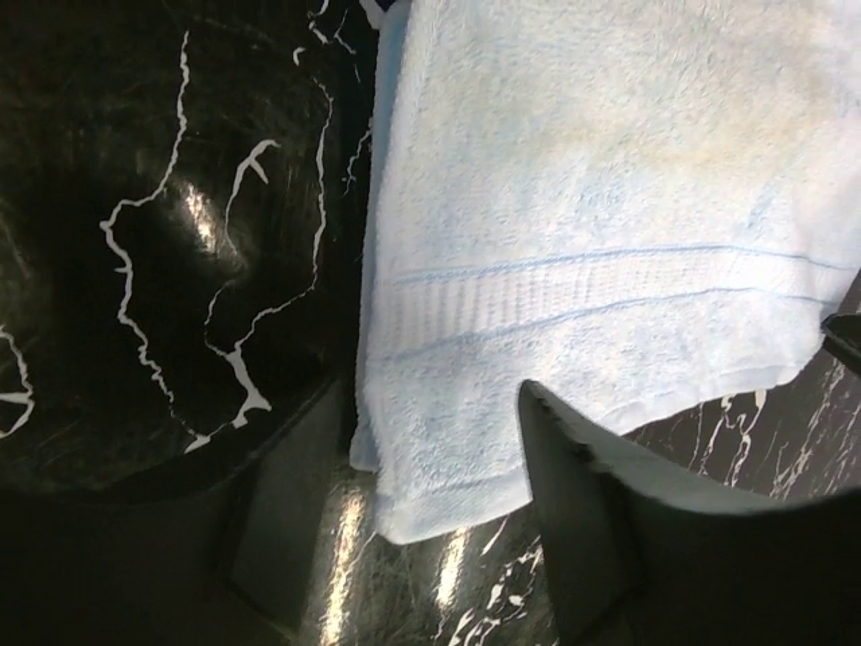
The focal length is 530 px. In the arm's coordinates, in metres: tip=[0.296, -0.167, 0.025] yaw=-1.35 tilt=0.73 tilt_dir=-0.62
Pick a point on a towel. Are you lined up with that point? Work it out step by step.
Towel: pixel (614, 214)
Where the gripper would land, going straight down: (407, 382)
Error right in the image ≈ 0.082 m
Error up in the image ≈ 0.042 m
Image right, in the arm's axes = (cos(yaw), sin(yaw)) = (cos(-1.35), sin(-1.35)) = (0.219, -0.976)
Image up, in the arm's axes = (-sin(yaw), cos(yaw)) = (0.976, 0.219)
Move = error right * image right + error up * image up = 0.082 * (0.219, -0.976) + 0.042 * (0.976, 0.219) = (0.059, -0.071) m
Goal = tip + move = (0.296, -0.167) + (0.059, -0.071) = (0.355, -0.238) m
Length of the move = sqrt(0.059^2 + (-0.071)^2) = 0.092 m
Lined up (within 0.02 m)? 0.092 >= 0.02, so no
